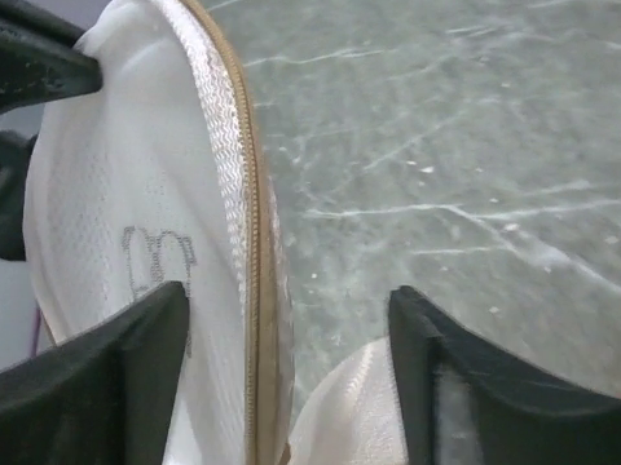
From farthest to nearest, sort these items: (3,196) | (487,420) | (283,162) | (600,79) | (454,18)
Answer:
(283,162), (454,18), (3,196), (600,79), (487,420)

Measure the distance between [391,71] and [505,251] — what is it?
0.529 feet

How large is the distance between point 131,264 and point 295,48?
31.6cm

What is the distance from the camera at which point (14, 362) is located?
1.676 feet

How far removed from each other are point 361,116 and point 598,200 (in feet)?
0.557

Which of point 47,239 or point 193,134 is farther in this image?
point 47,239

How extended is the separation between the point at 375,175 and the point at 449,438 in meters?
0.304

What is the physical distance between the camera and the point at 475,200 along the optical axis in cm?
33.7

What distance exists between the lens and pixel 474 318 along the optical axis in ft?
1.034

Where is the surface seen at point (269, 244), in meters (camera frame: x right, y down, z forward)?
(-0.009, 0.003, 0.117)

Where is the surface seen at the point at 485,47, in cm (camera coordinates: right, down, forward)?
(11.6, -12.3, 36.9)

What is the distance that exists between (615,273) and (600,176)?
55 mm

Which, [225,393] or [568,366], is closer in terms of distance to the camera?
[225,393]

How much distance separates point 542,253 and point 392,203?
0.327ft

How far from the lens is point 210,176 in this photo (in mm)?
149

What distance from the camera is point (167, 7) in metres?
0.137

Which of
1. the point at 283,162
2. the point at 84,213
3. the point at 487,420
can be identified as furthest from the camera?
the point at 283,162

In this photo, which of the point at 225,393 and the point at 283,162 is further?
the point at 283,162

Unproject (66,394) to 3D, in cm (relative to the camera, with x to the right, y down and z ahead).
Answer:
(-3.3, 2.2, 7.6)

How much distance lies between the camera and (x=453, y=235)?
1.106 feet

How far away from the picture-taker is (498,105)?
1.151 ft

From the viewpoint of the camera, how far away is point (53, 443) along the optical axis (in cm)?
7.0

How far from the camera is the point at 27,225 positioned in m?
0.219
